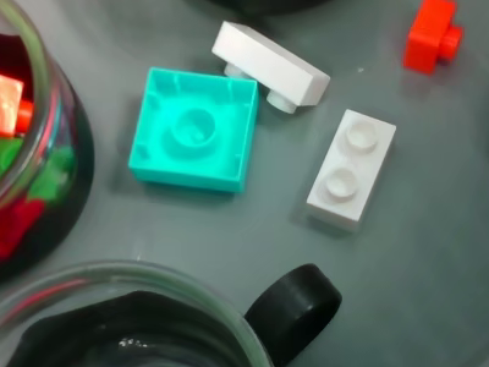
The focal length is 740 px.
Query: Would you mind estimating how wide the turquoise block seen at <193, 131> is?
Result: approx. 3.2 centimeters
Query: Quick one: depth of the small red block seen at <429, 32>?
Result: approx. 21.4 centimeters
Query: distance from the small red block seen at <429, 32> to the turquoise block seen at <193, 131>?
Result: approx. 7.3 centimeters
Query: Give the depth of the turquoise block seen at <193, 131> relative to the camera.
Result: approx. 21.4 centimeters
